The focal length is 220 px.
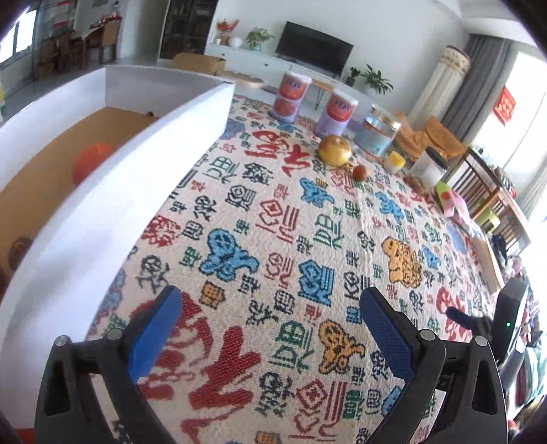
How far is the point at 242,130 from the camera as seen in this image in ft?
1.291

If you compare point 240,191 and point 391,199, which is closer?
point 240,191

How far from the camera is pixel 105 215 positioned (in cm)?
12.7

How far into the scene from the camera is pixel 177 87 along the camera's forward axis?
0.301 metres

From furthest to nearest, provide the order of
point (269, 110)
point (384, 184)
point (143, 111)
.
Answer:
point (269, 110) → point (384, 184) → point (143, 111)

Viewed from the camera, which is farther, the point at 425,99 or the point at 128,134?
the point at 425,99

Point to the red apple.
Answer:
[93, 161]

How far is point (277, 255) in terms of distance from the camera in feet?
0.788

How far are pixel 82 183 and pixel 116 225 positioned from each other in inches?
2.11

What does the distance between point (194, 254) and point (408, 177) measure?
1.843ft

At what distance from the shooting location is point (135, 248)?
0.190 metres

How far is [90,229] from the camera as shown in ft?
0.367

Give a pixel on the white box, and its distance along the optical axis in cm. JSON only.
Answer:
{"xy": [106, 190], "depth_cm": 11.9}

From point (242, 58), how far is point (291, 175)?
2.762m

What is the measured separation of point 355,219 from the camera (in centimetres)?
32.6

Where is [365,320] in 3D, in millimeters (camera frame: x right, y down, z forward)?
(49, 51, 100)

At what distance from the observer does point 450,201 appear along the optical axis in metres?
0.456

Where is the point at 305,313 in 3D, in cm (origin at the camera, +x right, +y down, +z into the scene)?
(3.2, 9.2, 20.5)

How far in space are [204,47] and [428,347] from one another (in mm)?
3329
